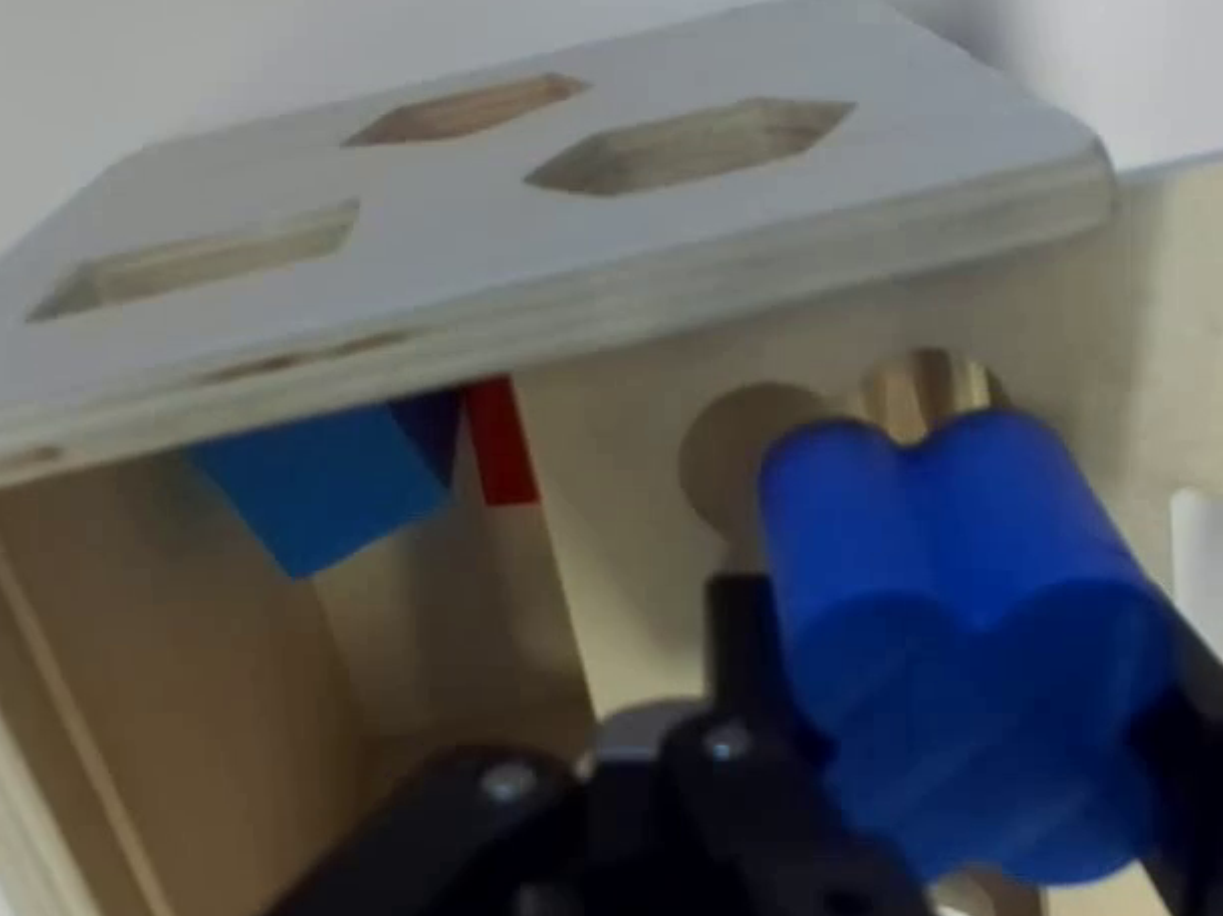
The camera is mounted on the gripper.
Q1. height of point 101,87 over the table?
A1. 0.0 inches

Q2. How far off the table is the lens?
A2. 11.3 inches

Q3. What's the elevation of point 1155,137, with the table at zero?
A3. 0.0 inches

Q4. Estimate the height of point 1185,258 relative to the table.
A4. 5.1 inches

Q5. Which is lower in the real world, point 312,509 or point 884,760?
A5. Point 312,509

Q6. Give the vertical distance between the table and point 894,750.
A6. 6.6 inches

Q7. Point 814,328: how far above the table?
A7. 5.1 inches

